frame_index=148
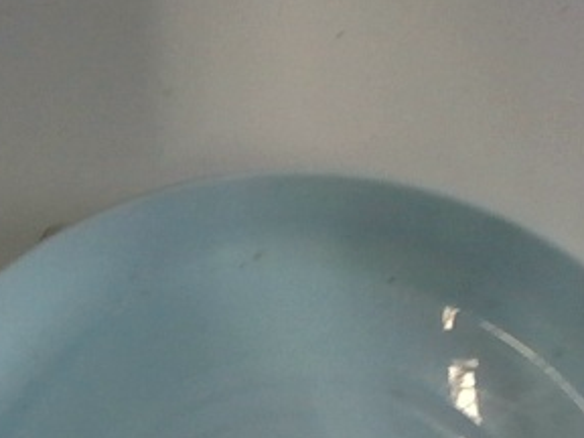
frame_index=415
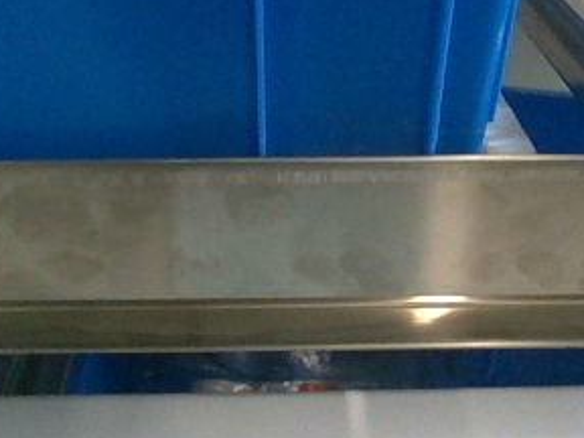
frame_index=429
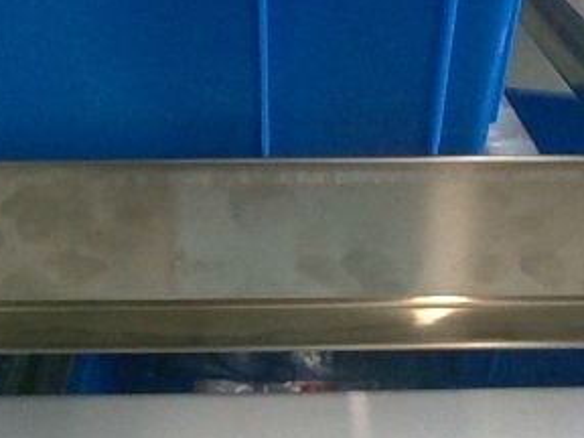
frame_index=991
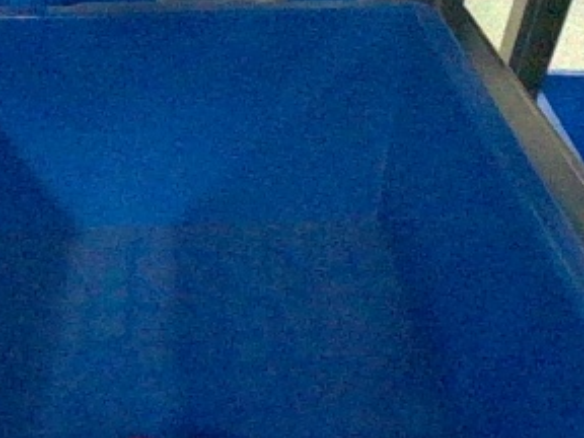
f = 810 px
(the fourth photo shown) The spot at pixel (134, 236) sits 24.5 in from the camera.
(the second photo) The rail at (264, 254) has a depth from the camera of 13.0 in.
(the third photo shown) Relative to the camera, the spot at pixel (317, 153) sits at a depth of 12.5 in.
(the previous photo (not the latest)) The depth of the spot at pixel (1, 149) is 12.3 in.
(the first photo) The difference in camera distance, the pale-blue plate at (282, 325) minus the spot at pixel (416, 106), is -1.3 in.
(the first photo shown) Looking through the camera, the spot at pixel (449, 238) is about 6.9 in away.
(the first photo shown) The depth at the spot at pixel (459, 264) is 7.0 in.
